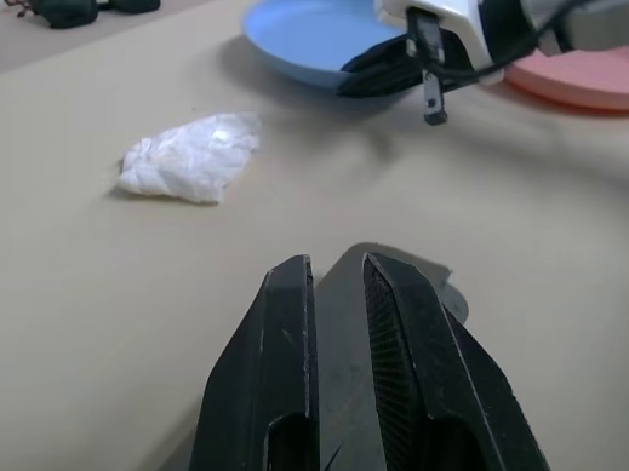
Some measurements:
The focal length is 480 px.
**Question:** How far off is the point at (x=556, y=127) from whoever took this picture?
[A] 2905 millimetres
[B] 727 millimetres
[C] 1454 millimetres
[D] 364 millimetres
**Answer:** [D]

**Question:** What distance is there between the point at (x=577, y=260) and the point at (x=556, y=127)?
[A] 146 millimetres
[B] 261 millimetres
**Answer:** [A]

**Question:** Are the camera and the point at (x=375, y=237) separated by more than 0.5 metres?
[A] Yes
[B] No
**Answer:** [B]

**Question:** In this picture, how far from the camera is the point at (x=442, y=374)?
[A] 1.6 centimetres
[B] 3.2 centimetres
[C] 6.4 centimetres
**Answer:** [C]

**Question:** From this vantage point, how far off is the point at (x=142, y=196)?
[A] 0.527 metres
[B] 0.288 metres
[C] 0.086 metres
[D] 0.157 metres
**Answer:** [B]

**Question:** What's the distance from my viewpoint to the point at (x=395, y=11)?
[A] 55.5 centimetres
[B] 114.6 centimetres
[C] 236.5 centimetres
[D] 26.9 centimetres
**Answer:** [D]

